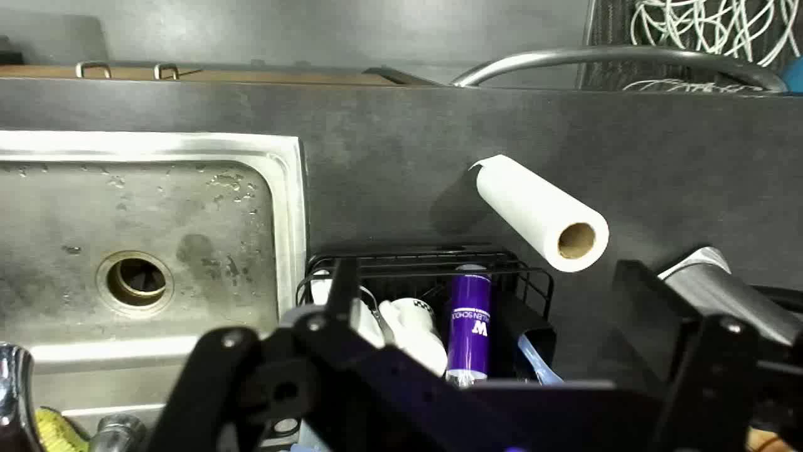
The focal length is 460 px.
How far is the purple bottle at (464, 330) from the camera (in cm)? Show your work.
Real size ~ 4.4 cm
Edge pixels: (451, 329), (488, 332)
Size in the image = sqrt((488 - 451)**2 + (332 - 329)**2) = 37 px
Distance = focal length * real size / size in the image = 460 * 4.4 / 37 = 54.7 cm
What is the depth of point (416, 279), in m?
0.621
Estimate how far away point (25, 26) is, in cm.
120.0
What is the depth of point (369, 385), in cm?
8.6
